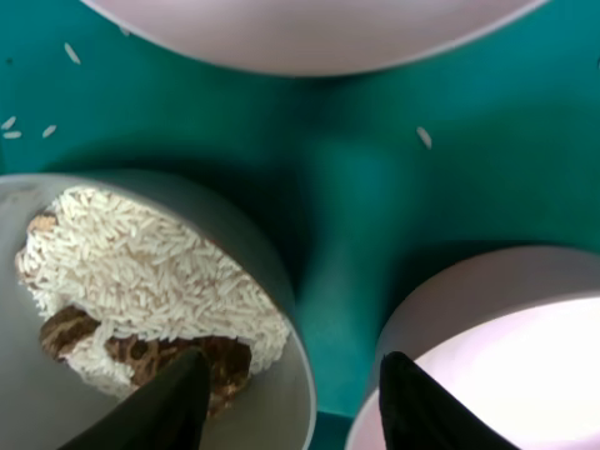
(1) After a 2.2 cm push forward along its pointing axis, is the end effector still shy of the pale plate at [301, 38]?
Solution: yes
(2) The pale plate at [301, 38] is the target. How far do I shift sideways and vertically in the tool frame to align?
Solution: right by 0.2 cm; up by 7.0 cm
